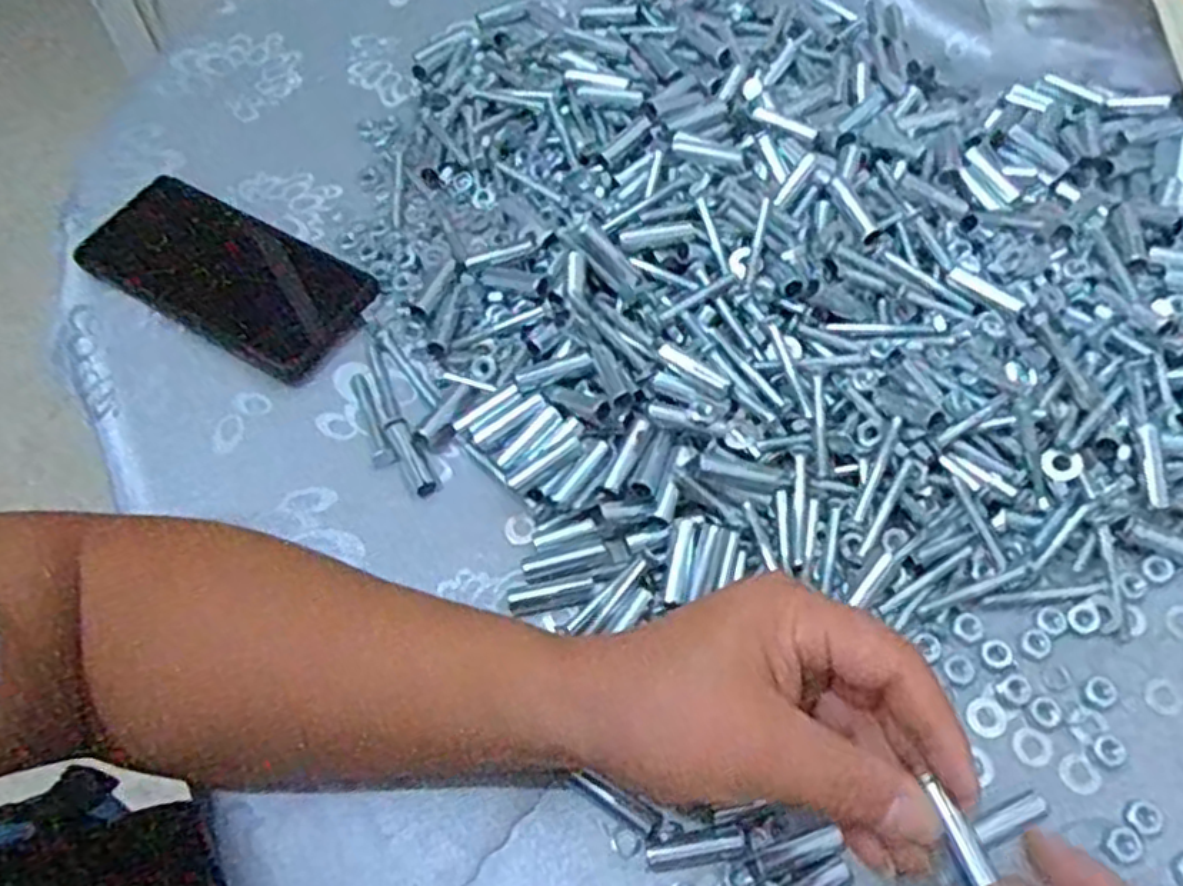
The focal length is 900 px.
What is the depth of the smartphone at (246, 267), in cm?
50.2
